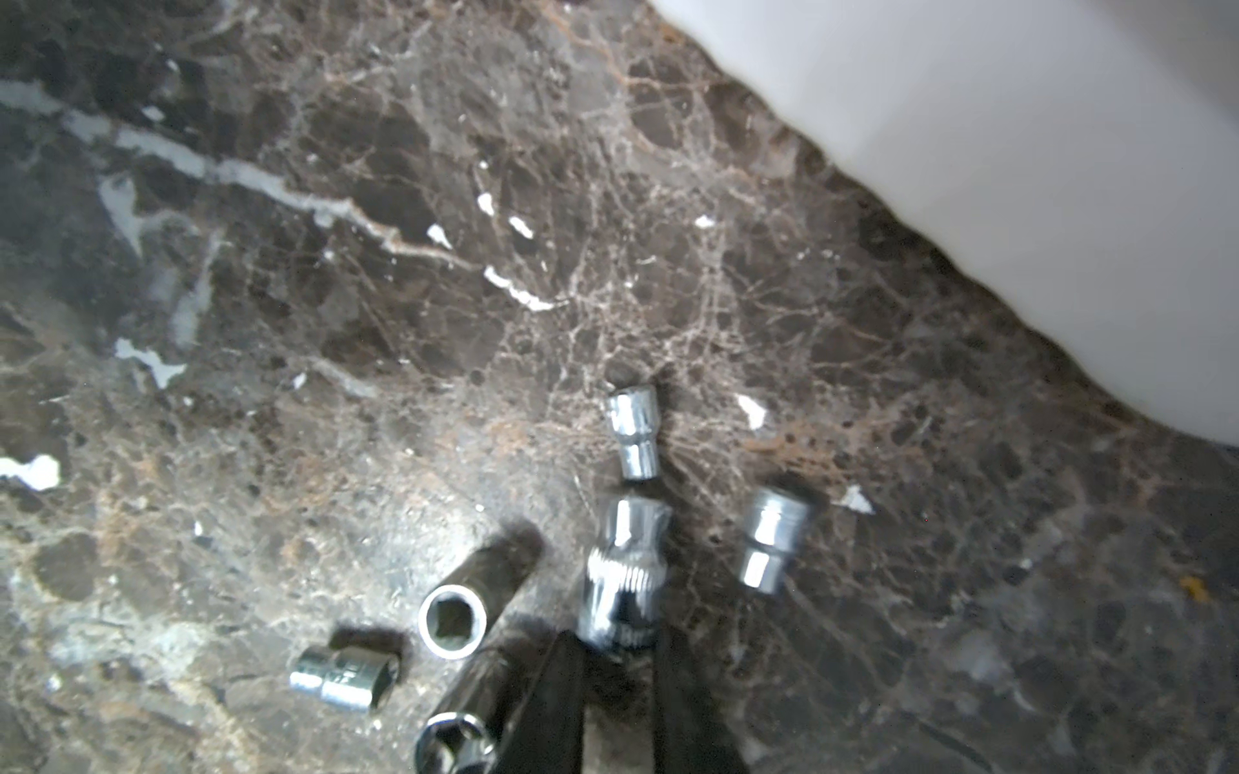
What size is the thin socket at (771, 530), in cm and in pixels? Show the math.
Actual size ≈ 2.1 cm
Opposite edges: (749, 586), (787, 491)
Size in pixels = √((787 − 749)² + (586 − 491)²) = 102 px
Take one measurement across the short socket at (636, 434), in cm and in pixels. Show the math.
Actual size ≈ 1.9 cm
Opposite edges: (629, 387), (644, 480)
Size in pixels = √((644 − 629)² + (480 − 387)²) = 94 px
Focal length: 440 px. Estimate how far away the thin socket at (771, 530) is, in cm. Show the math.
Distance = focal length × actual size ÷ size in pixels = 440 × 2.1 ÷ 102 = 9.1 cm
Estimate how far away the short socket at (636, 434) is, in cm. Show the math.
Distance = focal length × actual size ÷ size in pixels = 440 × 1.9 ÷ 94 = 8.9 cm
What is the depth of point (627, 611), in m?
0.084
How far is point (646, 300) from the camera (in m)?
0.097
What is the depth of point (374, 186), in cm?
10.2
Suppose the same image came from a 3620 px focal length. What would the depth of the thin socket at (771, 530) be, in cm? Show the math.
Distance = focal length × actual size ÷ size in pixels = 3620 × 2.1 ÷ 102 = 74.5 cm
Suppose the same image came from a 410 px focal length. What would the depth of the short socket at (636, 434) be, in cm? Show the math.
Distance = focal length × actual size ÷ size in pixels = 410 × 1.9 ÷ 94 = 8.3 cm
